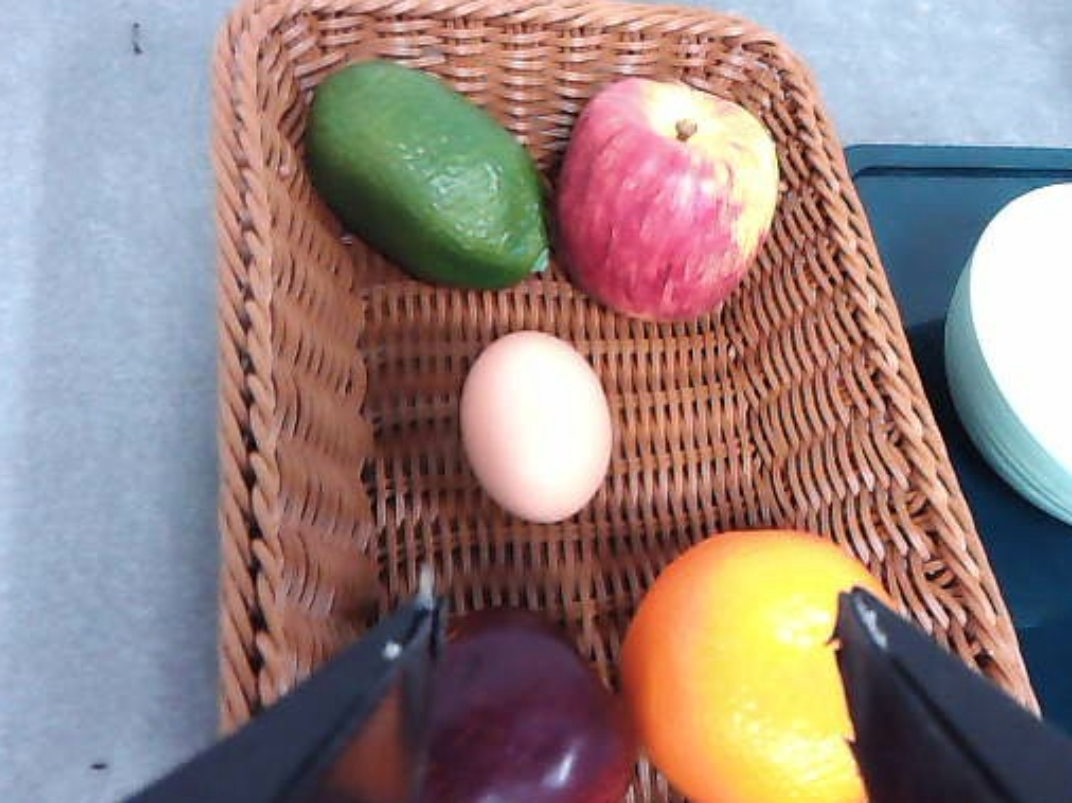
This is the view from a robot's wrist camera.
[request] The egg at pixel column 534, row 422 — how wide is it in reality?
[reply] Around 4.4 centimeters across.
